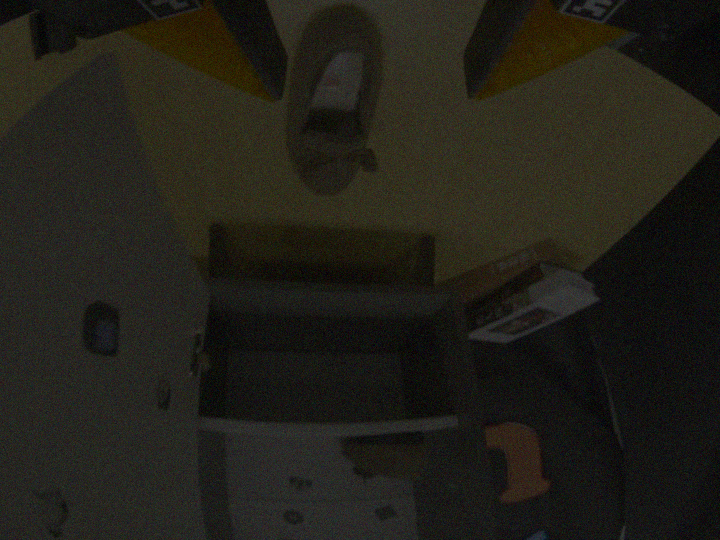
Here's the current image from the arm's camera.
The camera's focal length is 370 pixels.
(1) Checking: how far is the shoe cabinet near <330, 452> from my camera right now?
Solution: 23.8 in, roughly.
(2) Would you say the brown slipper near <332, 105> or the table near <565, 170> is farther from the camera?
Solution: The table is deeper.
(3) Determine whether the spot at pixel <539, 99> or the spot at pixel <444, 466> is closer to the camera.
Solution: It looks like the spot at pixel <539, 99> is nearer.
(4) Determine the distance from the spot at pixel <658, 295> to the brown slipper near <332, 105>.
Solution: About 40.8 in.
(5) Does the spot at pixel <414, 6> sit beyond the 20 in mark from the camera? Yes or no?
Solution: no
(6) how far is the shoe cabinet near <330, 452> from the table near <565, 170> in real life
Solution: I get 26.2 in.
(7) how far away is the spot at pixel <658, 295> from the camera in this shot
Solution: 31.5 in or so.
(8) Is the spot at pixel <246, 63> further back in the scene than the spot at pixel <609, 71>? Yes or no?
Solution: no
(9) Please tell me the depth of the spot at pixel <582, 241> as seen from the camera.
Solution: Close to 25.4 in.
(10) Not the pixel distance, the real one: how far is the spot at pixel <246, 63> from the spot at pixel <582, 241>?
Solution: Somewhere around 28.6 in.
